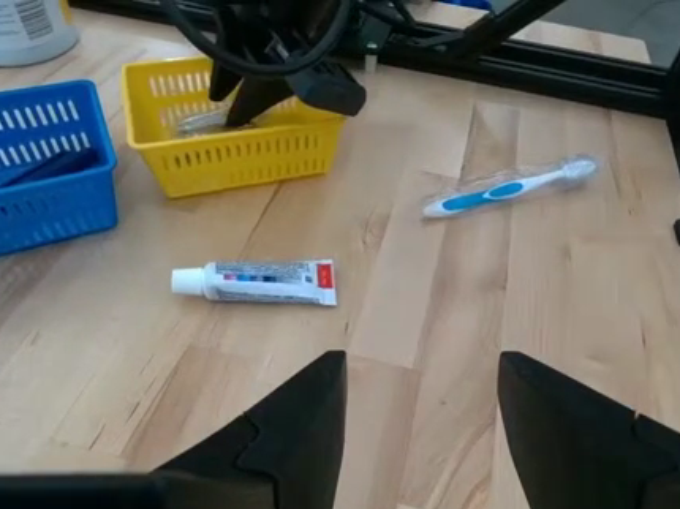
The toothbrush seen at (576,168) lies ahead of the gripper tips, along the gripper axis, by 340 mm.
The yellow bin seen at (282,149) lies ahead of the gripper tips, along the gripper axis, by 288 mm.
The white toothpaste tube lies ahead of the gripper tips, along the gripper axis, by 208 mm.
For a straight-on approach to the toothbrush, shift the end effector 154 mm right and 5 mm up.
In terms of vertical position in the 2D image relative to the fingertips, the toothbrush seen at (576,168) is further up.
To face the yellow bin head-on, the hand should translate 82 mm left and 24 mm up.
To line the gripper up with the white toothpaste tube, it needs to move 70 mm left.
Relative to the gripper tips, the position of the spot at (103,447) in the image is lower.
